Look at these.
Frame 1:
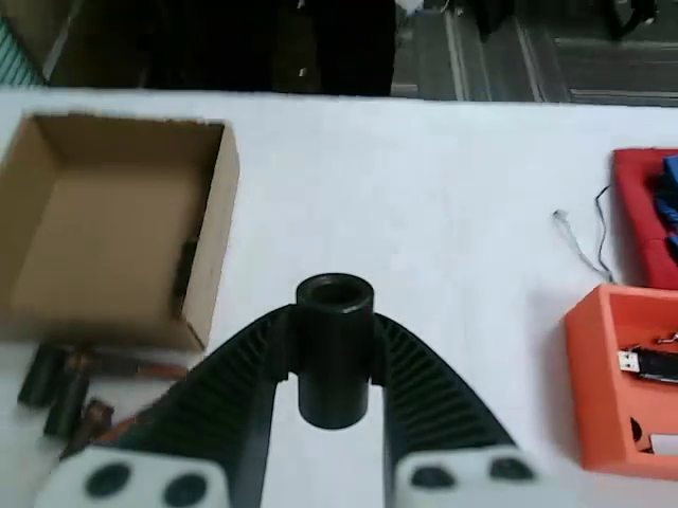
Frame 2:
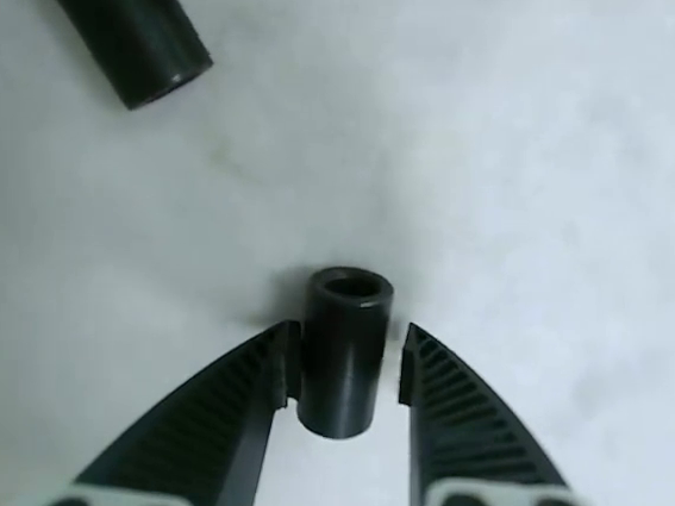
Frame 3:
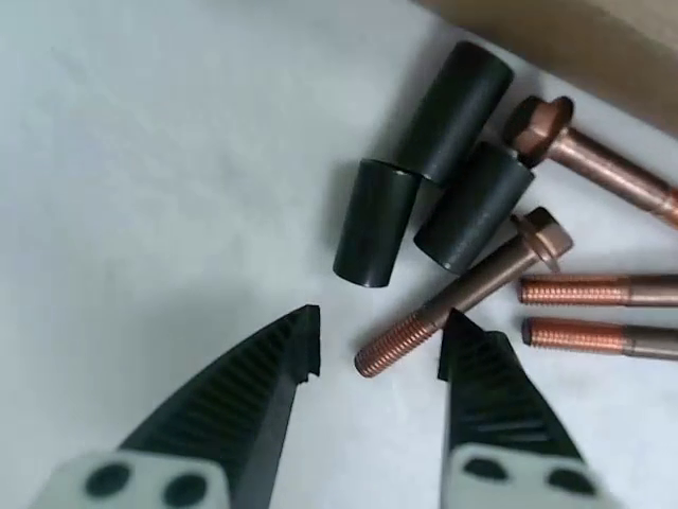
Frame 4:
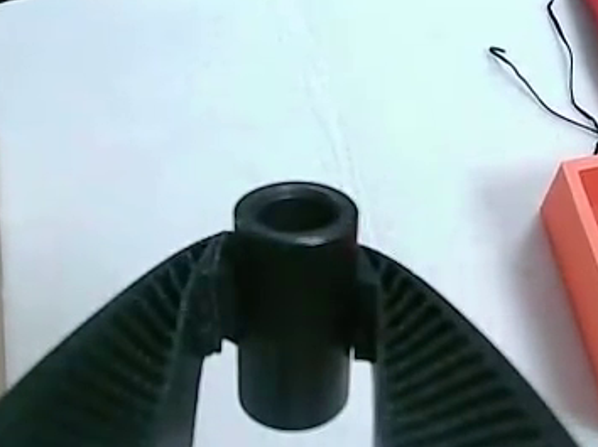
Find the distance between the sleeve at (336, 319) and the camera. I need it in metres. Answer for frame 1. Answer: approx. 0.121 meters
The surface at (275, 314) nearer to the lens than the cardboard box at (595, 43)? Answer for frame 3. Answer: no
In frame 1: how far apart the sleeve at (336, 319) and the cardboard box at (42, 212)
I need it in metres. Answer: approx. 0.343 meters
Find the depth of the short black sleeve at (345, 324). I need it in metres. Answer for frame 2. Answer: approx. 0.123 meters
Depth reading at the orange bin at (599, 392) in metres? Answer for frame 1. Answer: approx. 0.280 meters
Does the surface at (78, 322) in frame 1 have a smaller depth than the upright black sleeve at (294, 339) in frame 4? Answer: no
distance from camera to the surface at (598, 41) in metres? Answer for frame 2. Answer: approx. 0.120 meters
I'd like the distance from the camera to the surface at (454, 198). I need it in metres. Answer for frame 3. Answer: approx. 0.129 meters
